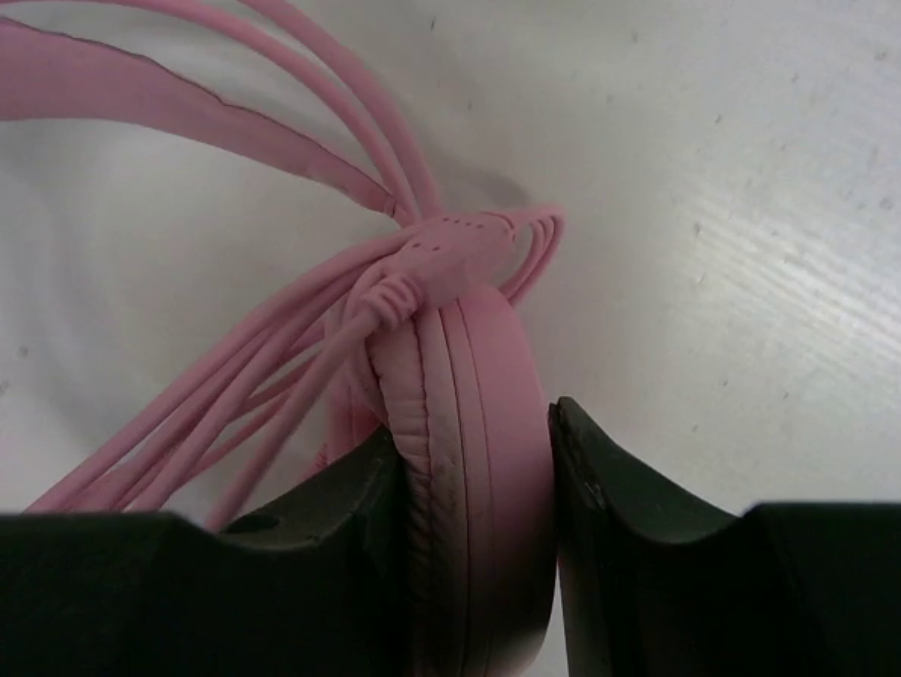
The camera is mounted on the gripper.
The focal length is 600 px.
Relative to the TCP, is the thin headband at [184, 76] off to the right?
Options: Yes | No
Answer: No
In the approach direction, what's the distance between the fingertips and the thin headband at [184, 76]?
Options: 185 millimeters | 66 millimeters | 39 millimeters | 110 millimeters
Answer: 110 millimeters
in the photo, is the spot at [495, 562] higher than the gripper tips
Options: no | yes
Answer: no
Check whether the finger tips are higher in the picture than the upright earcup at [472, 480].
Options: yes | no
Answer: yes
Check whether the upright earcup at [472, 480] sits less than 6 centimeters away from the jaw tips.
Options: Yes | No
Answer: Yes
